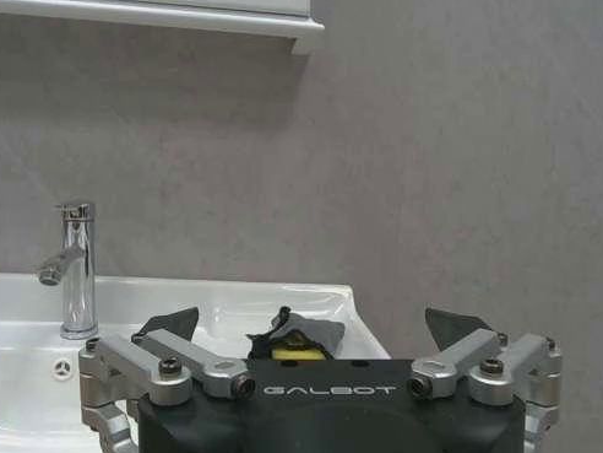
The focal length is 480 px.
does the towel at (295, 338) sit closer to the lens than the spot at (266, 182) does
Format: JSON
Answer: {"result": true}
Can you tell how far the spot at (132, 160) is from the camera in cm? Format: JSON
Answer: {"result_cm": 71.4}
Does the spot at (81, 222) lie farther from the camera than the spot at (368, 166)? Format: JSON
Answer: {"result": false}
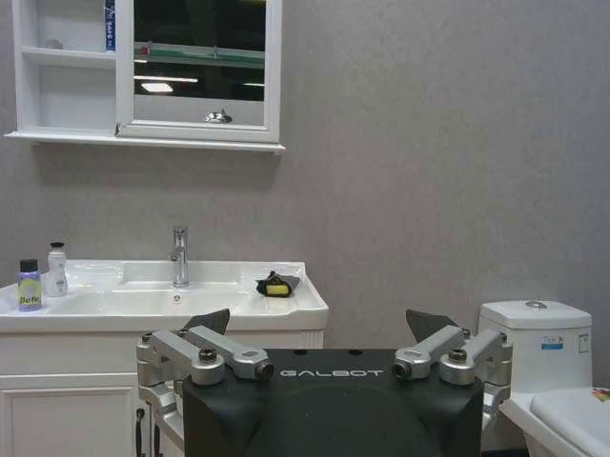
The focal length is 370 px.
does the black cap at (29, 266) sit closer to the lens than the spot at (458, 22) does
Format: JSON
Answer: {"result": true}
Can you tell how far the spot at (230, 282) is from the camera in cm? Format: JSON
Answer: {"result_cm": 121.7}
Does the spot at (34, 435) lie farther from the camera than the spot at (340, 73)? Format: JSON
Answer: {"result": false}
